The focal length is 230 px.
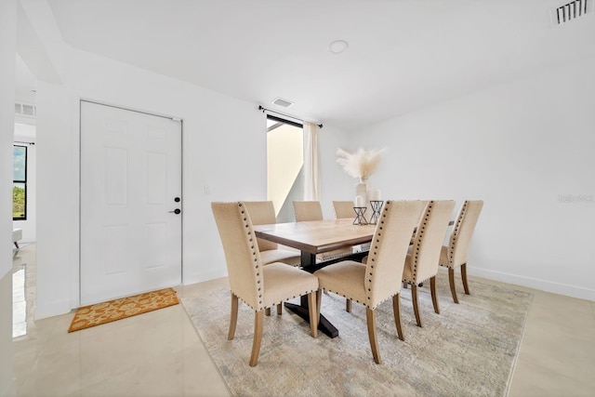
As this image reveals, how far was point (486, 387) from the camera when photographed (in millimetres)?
1229

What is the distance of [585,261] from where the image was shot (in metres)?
2.37

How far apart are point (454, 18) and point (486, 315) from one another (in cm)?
249

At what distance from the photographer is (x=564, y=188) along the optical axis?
8.16 feet

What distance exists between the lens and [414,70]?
2.53 metres

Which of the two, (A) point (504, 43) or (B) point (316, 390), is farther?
(A) point (504, 43)

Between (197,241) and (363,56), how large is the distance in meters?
2.81

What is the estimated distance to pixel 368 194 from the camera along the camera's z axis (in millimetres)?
2352

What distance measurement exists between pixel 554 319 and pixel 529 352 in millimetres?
781

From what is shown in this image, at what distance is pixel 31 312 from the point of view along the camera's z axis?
6.64 ft

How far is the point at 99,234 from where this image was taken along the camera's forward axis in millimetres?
2295

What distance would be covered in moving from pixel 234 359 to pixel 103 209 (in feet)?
6.64

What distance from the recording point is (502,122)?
2879 millimetres

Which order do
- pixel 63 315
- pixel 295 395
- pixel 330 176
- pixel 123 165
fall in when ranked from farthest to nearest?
1. pixel 330 176
2. pixel 123 165
3. pixel 63 315
4. pixel 295 395

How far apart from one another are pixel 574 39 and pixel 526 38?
1.48ft

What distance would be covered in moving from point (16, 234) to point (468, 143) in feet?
22.4

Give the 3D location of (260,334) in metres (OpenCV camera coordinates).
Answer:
(-0.22, 0.83, 1.38)

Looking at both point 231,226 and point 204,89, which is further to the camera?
point 204,89

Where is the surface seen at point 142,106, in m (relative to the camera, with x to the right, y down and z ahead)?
(-1.70, -1.01, 2.50)

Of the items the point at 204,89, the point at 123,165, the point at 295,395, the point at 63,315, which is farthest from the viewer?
the point at 204,89

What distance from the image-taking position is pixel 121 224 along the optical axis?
2408 millimetres

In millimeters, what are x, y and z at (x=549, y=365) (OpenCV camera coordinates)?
(1546, 1025, 1394)

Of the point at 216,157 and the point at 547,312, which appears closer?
the point at 547,312
